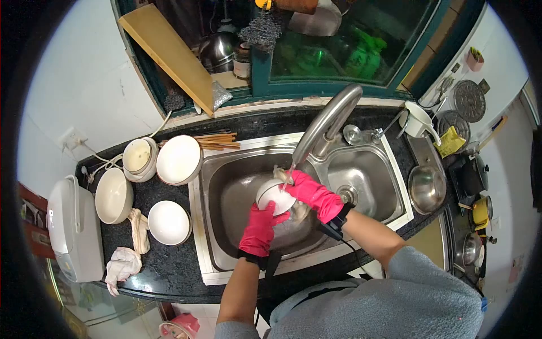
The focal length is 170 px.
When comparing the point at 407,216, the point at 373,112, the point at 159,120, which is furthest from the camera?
the point at 373,112

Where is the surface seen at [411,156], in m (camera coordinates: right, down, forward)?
(0.582, -0.053, 0.631)

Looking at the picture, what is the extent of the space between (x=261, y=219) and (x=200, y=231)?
0.615 ft

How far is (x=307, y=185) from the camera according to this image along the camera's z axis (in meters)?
0.419

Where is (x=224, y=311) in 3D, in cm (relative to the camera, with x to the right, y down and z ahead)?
(-11.5, 28.2, 23.9)

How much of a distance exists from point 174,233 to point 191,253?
0.362 feet

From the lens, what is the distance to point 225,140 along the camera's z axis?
0.537m

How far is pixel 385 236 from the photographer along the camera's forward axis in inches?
11.74

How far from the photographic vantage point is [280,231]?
0.625 metres

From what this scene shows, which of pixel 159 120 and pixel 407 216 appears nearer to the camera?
pixel 159 120

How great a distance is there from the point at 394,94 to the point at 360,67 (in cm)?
27.7

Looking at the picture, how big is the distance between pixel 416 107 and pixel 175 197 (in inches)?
41.03

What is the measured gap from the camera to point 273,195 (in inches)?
20.02

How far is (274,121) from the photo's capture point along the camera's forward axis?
566mm

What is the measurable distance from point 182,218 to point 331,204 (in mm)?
352

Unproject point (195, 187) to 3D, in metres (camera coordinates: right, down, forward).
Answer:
(-0.264, 0.058, 0.472)

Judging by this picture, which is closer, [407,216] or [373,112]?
[407,216]

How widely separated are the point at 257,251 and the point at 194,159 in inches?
11.28

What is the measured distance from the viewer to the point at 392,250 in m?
0.277

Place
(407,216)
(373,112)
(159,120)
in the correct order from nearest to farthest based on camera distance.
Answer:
(159,120) < (407,216) < (373,112)

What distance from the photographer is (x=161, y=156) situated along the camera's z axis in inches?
16.60

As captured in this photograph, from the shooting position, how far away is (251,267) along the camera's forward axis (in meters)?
0.322
